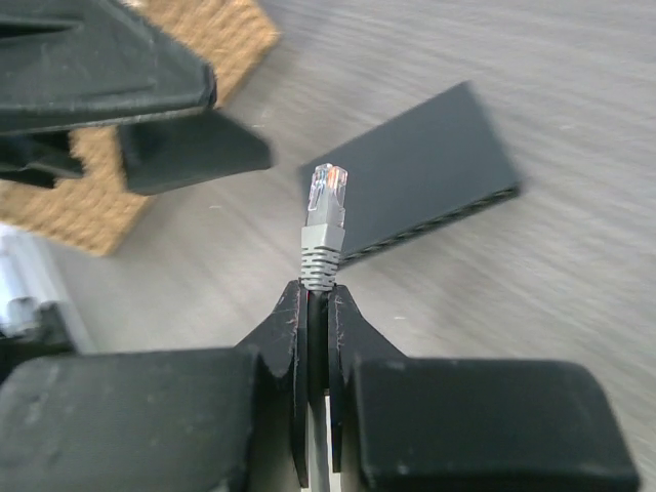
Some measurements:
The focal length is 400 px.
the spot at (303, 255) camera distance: 13.2 centimetres
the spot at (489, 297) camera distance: 27.3 centimetres
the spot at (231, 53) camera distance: 45.4 centimetres
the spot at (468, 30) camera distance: 35.6 centimetres
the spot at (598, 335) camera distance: 23.7 centimetres
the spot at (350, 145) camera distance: 34.2 centimetres
